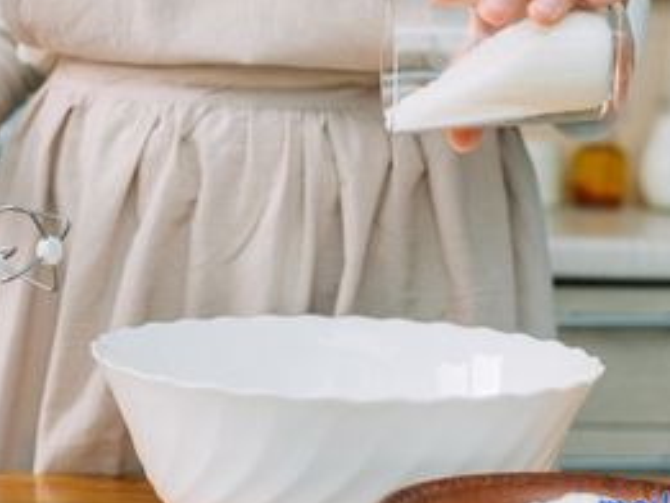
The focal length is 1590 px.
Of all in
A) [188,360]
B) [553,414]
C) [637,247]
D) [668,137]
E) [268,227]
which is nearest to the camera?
[553,414]

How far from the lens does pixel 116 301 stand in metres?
1.03

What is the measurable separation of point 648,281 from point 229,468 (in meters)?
1.22

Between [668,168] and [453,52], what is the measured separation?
59.9 inches

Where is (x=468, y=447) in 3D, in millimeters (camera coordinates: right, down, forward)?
(57, 84, 690)

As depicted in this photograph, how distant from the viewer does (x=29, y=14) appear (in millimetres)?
1025

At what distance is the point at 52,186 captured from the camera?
3.52 feet

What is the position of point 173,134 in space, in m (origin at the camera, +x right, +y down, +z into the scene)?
(-0.10, -0.08, 1.02)

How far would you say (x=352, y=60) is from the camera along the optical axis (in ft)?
3.29

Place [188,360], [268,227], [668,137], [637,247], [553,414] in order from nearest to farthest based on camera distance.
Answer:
1. [553,414]
2. [188,360]
3. [268,227]
4. [637,247]
5. [668,137]

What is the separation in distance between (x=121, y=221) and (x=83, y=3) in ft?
0.47

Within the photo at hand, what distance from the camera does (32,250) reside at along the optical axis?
3.35ft

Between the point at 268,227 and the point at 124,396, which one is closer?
the point at 124,396

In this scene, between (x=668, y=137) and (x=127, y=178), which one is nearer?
(x=127, y=178)

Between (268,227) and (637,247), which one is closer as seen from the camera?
(268,227)

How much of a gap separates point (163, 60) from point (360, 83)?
5.1 inches

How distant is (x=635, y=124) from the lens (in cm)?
238

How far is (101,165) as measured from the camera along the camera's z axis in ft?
3.40

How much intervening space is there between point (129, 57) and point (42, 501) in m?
0.32

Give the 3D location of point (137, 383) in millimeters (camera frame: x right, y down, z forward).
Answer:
(-86, 58, 692)

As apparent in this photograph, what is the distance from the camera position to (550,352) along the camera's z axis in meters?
0.82

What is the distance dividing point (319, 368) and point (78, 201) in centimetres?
26

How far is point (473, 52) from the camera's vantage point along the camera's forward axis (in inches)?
31.6
